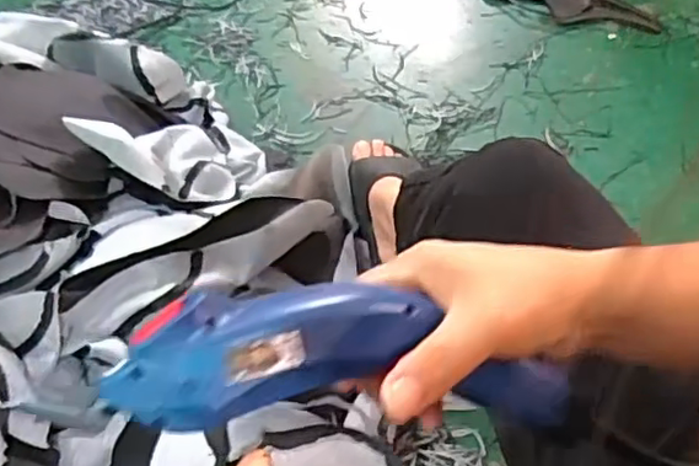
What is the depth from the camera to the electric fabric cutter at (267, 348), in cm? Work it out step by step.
Edge pixels: (33, 393), (570, 393)
True span across the line of sight ≈ 23.3 cm
Span in the image = 570 - 33 = 537 px
Focal length ≈ 710 px
Distance from the camera = focal length * true span / span in the image = 710 * 23.3 / 537 = 30.8 cm
